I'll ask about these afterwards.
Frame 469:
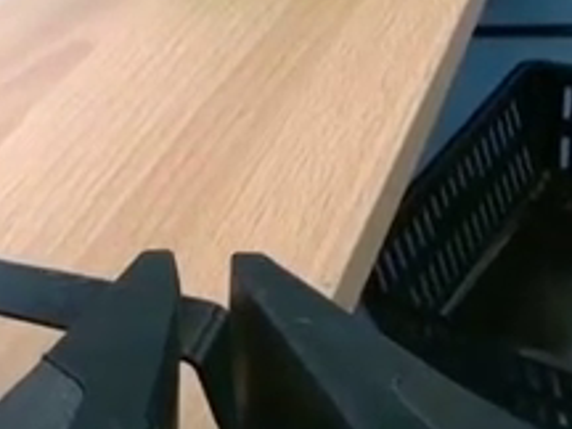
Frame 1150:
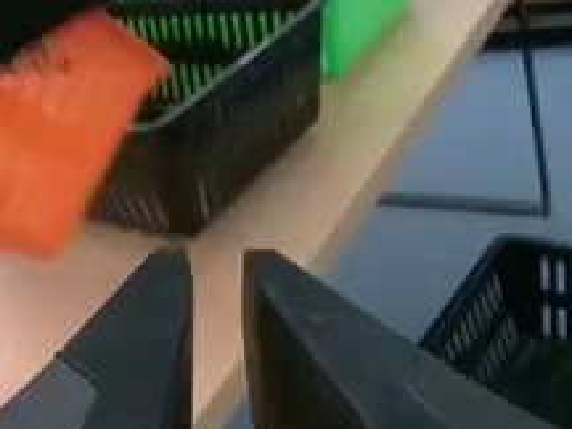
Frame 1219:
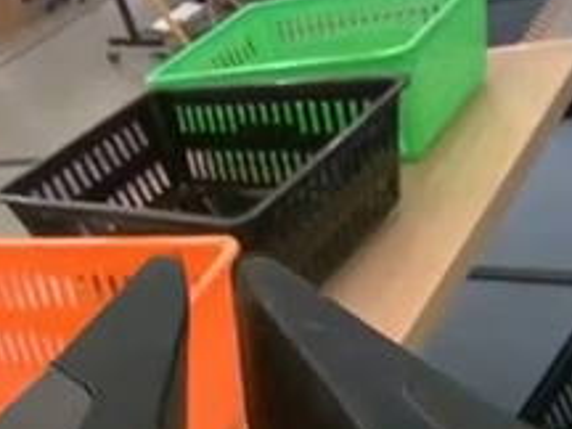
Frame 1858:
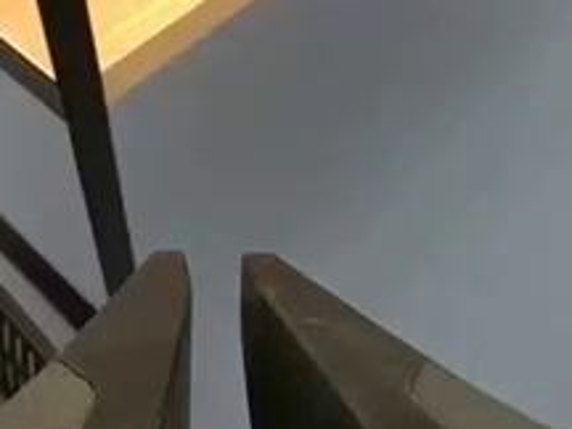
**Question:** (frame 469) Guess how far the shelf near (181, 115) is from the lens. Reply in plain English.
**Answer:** It's 23.8 centimeters away.

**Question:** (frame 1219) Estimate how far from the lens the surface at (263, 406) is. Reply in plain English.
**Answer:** It's 9.2 centimeters away.

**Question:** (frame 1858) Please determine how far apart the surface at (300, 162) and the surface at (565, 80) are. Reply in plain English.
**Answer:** Best guess: 12.5 centimeters.

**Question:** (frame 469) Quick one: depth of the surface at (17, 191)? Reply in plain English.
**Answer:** It's 22.3 centimeters away.

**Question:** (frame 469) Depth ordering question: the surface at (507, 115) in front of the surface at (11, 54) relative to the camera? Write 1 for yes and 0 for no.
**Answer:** 0

